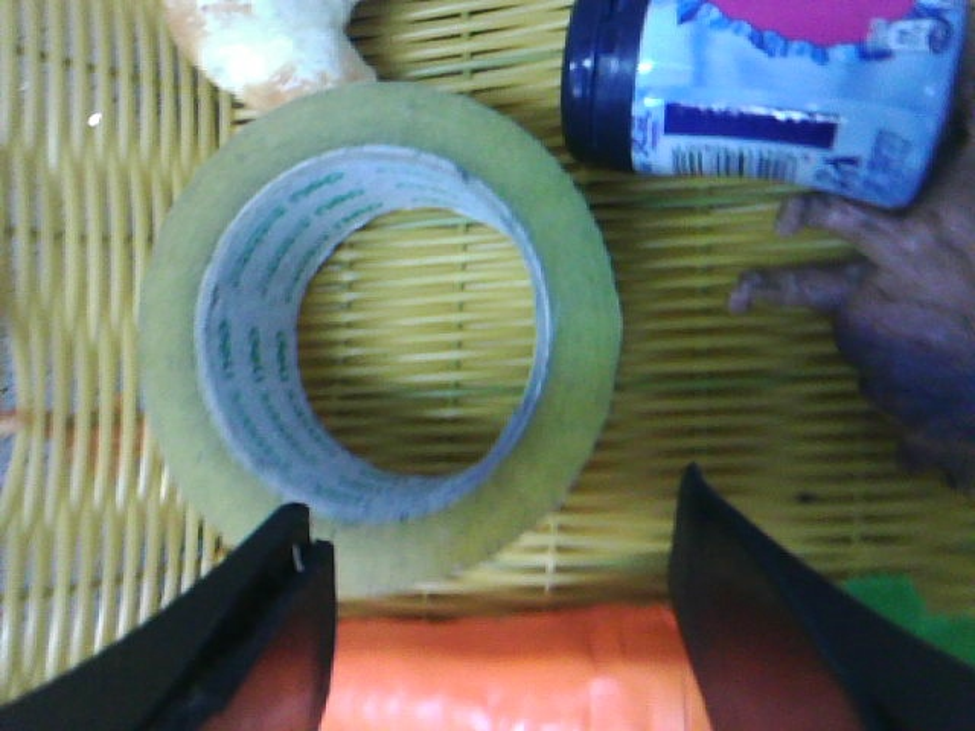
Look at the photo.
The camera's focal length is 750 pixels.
How far is the tape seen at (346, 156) beyond where the jaws currently end, along the gripper axis, in inches? 3.1 inches
Alignment to the yellow basket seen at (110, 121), two components please: lateral and vertical. Report lengths in inches. Left: 4.1 inches, up: 2.2 inches
Give me the side offset to the small labelled can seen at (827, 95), measured from the fingertips. Report lengths in inches. Right: 2.6 inches
Which way is the tape from the fingertips, left or right, and how far, in inches? Left: 1.4 inches
